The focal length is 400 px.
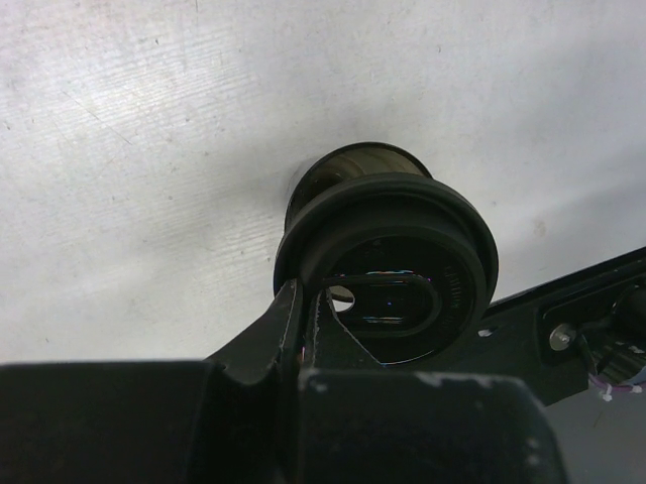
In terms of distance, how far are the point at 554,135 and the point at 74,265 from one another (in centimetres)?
38.7

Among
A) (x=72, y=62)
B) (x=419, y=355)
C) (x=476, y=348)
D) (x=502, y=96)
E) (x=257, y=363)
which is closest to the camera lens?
(x=257, y=363)

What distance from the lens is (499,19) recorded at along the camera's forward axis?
0.951 ft

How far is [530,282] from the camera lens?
1.207ft

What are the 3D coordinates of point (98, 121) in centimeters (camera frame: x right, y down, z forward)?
(-14.3, -8.1, 25.3)

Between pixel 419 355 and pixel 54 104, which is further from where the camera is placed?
pixel 54 104

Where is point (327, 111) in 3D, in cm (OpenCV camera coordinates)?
(0.5, -9.6, 28.2)

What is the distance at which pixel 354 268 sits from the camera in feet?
0.464

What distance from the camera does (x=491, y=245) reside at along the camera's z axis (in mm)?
149

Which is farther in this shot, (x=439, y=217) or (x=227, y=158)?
(x=227, y=158)

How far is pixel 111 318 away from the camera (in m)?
0.292

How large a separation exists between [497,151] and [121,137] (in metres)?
0.281

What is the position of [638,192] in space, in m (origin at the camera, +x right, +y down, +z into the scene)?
(0.295, -0.051, 0.365)

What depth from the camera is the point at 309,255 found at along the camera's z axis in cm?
13.9

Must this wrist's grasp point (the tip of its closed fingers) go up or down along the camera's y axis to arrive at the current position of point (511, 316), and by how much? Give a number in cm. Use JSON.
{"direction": "down", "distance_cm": 4.9}

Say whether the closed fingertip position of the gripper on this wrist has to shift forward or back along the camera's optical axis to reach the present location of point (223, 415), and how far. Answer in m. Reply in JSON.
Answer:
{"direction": "back", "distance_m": 0.108}

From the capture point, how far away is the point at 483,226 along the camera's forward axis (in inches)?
5.75

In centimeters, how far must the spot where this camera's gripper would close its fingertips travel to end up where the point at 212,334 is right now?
19.0

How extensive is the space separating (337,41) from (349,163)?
0.124 m

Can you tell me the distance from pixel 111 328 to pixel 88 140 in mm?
136

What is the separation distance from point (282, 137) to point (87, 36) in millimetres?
132

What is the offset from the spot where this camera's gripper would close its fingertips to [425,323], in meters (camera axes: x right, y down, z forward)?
(0.045, 0.013, 0.004)

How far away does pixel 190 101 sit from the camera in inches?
10.29

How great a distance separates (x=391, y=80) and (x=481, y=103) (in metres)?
0.077

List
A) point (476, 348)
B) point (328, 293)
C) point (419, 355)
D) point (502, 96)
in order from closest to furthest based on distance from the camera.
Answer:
point (328, 293), point (419, 355), point (502, 96), point (476, 348)

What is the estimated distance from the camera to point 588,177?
34.8 cm

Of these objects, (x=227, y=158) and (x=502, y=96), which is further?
(x=502, y=96)
